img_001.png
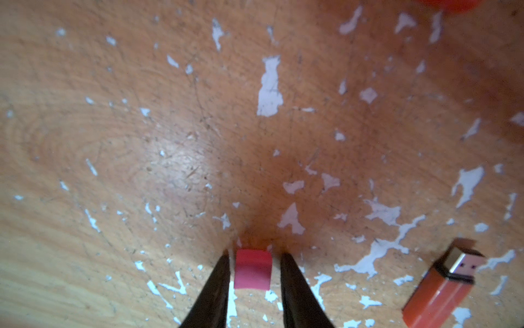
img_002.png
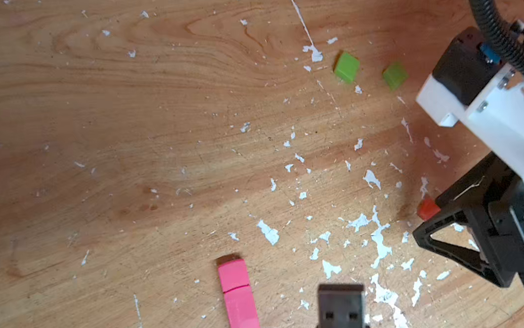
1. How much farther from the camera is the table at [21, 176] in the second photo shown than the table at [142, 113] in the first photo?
16.1 cm.
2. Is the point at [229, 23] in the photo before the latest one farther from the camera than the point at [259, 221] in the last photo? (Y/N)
N.
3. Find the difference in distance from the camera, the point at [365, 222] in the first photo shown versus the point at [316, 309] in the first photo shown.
2.5 cm.
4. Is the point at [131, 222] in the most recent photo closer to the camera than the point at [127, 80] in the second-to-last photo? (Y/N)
N.
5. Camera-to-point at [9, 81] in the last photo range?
24.1 cm.
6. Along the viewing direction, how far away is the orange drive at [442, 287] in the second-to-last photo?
9.4 cm.
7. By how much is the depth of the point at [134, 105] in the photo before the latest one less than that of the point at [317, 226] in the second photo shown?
18.5 cm.
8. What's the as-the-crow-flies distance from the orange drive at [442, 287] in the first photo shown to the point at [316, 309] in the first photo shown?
8.1 cm.
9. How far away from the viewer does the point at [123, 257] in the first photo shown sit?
9.6 cm.
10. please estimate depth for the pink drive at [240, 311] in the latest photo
22.8 cm.
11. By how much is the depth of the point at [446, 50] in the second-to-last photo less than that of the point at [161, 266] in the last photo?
16.9 cm.
